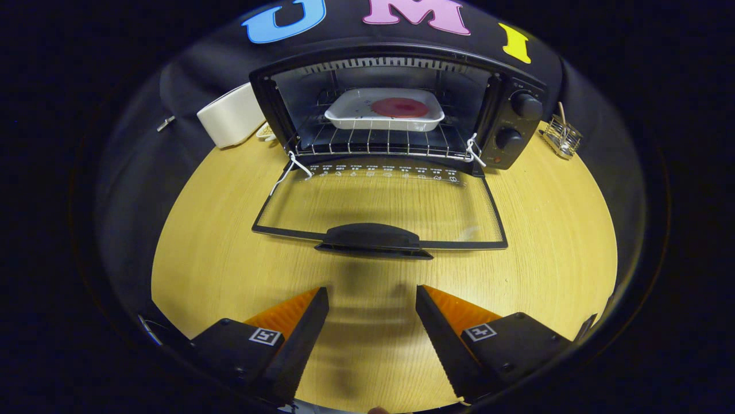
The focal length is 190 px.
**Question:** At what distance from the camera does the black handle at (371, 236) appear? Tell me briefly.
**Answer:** Around 177mm.

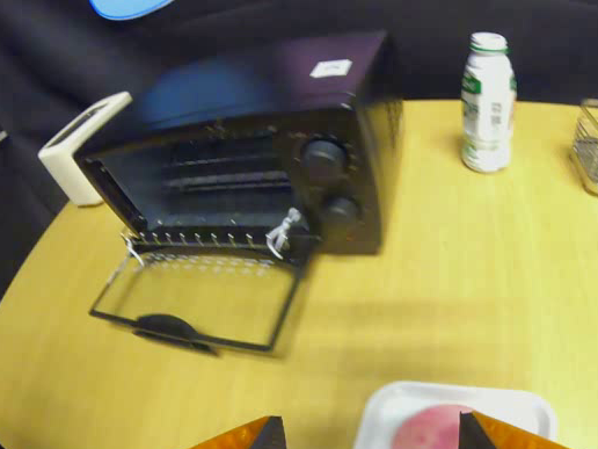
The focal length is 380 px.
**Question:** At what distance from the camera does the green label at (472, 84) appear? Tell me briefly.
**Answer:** Around 357mm.

